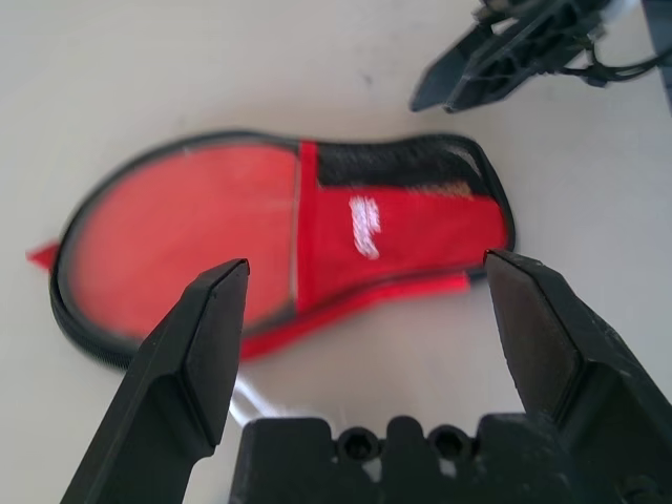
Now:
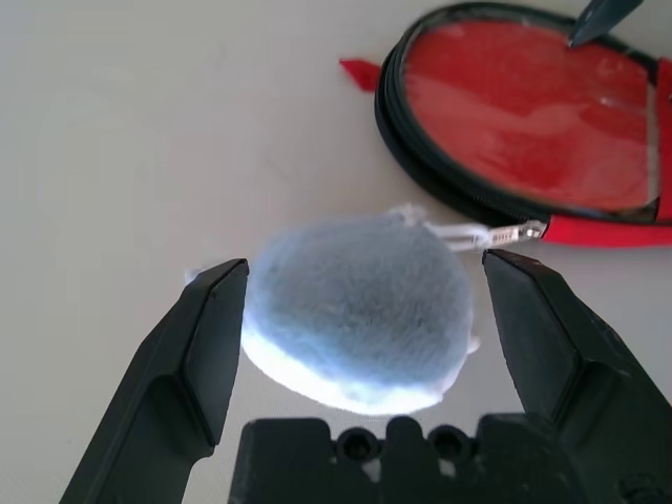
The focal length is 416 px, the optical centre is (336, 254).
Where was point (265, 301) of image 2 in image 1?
out of view
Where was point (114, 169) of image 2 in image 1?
[24, 470]
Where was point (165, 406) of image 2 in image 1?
on the gripper
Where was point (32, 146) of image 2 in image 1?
out of view
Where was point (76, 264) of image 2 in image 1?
out of view
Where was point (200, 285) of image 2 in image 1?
on the gripper
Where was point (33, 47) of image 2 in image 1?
out of view
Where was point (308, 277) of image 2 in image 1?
out of view
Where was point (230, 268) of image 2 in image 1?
on the gripper
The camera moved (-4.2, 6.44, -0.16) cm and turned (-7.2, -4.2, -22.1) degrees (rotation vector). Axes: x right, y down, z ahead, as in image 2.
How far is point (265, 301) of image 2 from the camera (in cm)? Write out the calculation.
Same point in image 1: out of view, so can't triangulate
Estimated depth ≈ 13.1 cm
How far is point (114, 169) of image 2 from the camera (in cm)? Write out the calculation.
Same point in image 1: (24, 470)
Lens distortion: small
Corrected for the turn = (24, 470) rotated by (7.2, 4.2, 22.1) degrees = (36, 286)
Disparity in y = 286 − 169 = 117 px
Pixels from centre = 286 − 254 = 32 px
Depth = (focal length × move down − pixels from centre × move ahead) / disparity = (416 × 6.44 − 32 × (-0.16)) / 117 = (2679.04 − (-5.12)) / 117 = 2684.16 / 117 = 22.9 cm
